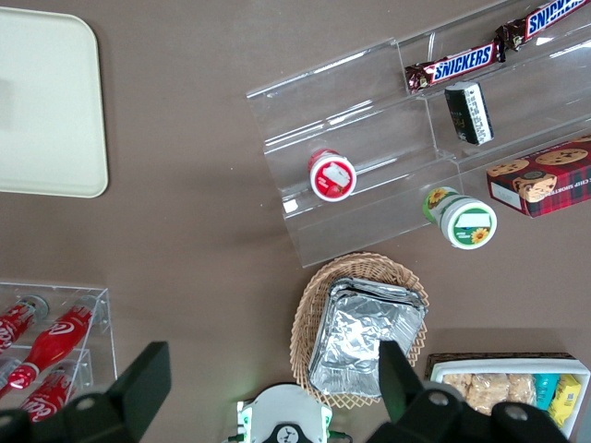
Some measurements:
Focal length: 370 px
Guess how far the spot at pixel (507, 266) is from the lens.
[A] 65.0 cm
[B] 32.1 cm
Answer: A
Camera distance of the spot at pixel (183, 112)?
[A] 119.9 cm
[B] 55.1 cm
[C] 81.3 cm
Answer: B
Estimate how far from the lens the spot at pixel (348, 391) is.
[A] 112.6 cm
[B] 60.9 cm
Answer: B
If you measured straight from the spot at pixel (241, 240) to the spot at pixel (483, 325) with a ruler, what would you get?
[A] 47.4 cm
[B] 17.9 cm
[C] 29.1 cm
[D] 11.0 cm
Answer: A
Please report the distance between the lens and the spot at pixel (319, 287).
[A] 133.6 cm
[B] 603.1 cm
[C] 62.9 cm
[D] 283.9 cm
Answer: C
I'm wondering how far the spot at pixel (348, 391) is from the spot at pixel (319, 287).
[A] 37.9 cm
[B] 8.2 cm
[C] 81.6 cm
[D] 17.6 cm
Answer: D
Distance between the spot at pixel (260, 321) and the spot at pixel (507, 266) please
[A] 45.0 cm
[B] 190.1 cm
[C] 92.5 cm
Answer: A
